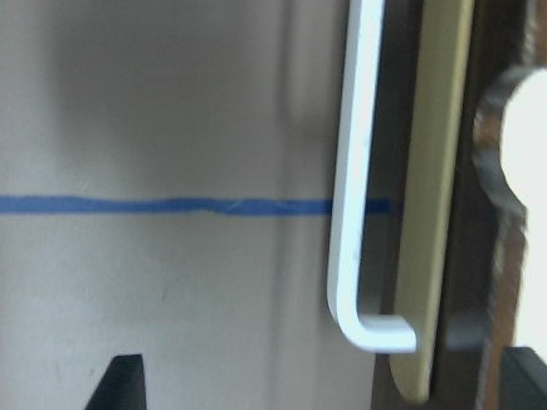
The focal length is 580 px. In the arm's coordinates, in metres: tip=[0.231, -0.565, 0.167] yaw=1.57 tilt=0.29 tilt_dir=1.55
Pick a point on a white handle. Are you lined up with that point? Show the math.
White handle: at (364, 102)
Going straight down, the gripper lands at: (203, 219)
Error right in the image ≈ 0.031 m
Error up in the image ≈ 0.070 m
Image right, in the arm's axes = (cos(yaw), sin(yaw)) = (cos(1.57), sin(1.57)) = (0.001, 1.000)
Image up, in the arm's axes = (-sin(yaw), cos(yaw)) = (-1.000, 0.001)
Move = error right × image right + error up × image up = 0.031 × (0.001, 1.000) + 0.070 × (-1.000, 0.001) = (-0.070, 0.031) m
Target = tip + move = (0.231, -0.565) + (-0.070, 0.031) = (0.161, -0.534) m
Length of the move = √((-0.070)² + 0.031²) = 0.077 m
Lined up (within 0.02 m)? 0.077 ≥ 0.02, so no
